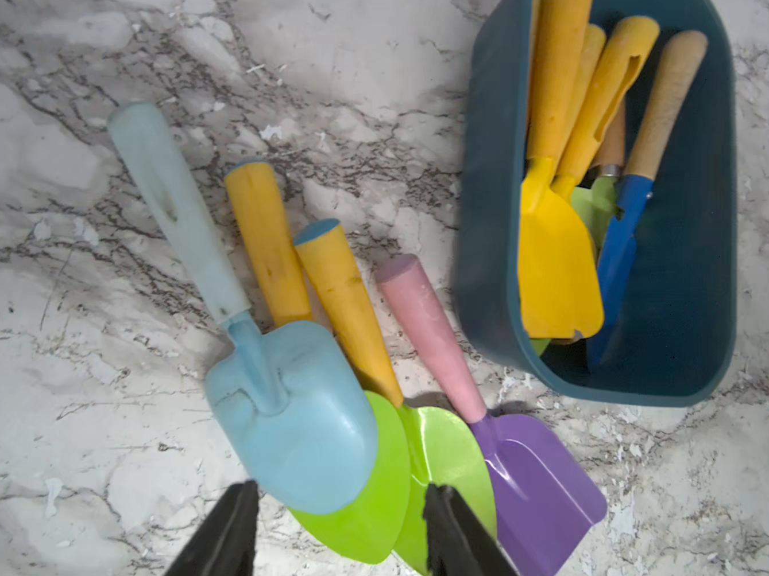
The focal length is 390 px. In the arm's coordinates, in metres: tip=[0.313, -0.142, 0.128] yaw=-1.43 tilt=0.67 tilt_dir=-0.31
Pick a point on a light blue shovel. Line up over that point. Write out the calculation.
Light blue shovel: pixel (296, 429)
Spot straight below the gripper: (276, 426)
Error right in the picture ≈ 0.009 m
Error up in the picture ≈ -0.001 m
Picture right, in the arm's axes = (cos(yaw), sin(yaw)) = (cos(-1.43), sin(-1.43)) = (0.140, -0.990)
Picture up, in the arm's axes = (-sin(yaw), cos(yaw)) = (0.990, 0.140)
Move = error right × picture right + error up × picture up = 0.009 × (0.140, -0.990) + (-0.001) × (0.990, 0.140) = (0.000, -0.009) m
Goal = tip + move = (0.313, -0.142) + (0.000, -0.009) = (0.313, -0.151) m
Distance to move = √(0.000² + (-0.009)²) = 0.009 m
Already lined up (within 0.02 m)? 0.009 < 0.02, so yes
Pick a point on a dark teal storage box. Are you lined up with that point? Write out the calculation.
Dark teal storage box: pixel (487, 245)
Spot straight below the gripper: (276, 426)
Error right in the picture ≈ 0.106 m
Error up in the picture ≈ 0.083 m
Picture right, in the arm's axes = (cos(yaw), sin(yaw)) = (cos(-1.43), sin(-1.43)) = (0.140, -0.990)
Picture up, in the arm's axes = (-sin(yaw), cos(yaw)) = (0.990, 0.140)
Move = error right × picture right + error up × picture up = 0.106 × (0.140, -0.990) + 0.083 × (0.990, 0.140) = (0.097, -0.093) m
Goal = tip + move = (0.313, -0.142) + (0.097, -0.093) = (0.410, -0.235) m
Distance to move = √(0.097² + (-0.093)²) = 0.134 m
Lined up (within 0.02 m)? 0.134 ≥ 0.02, so no
